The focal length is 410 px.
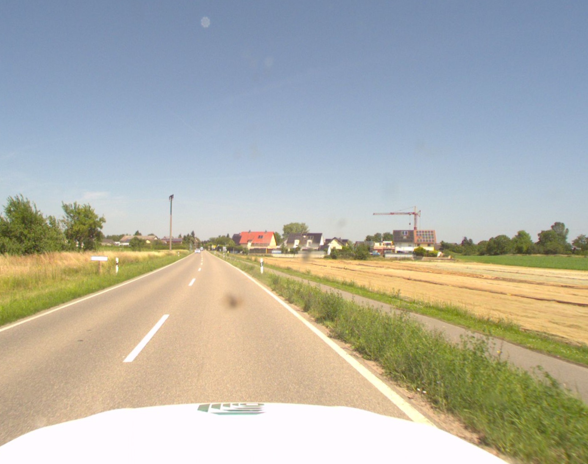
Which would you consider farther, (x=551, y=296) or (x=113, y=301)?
(x=551, y=296)

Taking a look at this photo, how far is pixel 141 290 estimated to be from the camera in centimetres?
1470

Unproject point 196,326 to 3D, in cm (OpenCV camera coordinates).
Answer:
(-201, 187, 794)

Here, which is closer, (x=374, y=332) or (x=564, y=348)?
(x=374, y=332)

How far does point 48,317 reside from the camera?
8.44 meters

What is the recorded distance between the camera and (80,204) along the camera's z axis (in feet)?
129

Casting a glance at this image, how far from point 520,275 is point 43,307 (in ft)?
172

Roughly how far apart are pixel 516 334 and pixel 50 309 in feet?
39.7

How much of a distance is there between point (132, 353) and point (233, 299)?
667 cm

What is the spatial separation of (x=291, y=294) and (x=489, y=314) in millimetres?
8293

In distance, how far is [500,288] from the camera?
30.4 meters

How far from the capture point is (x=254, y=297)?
12.9m

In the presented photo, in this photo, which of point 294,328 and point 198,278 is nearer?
point 294,328

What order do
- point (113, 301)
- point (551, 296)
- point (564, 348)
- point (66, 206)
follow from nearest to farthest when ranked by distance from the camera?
point (564, 348), point (113, 301), point (551, 296), point (66, 206)

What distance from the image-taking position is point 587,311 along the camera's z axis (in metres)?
19.6

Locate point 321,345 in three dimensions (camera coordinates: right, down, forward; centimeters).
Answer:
(36, 175, 649)

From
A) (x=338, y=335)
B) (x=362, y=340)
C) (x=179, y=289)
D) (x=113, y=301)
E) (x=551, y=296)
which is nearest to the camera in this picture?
(x=362, y=340)

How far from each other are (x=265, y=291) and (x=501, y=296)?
16.2 meters

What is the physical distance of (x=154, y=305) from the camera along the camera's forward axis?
1059cm

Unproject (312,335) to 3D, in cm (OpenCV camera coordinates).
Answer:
(24, 178, 728)

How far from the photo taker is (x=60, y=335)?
6639mm

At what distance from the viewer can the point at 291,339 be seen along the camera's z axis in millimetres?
6935

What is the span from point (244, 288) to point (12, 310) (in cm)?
875
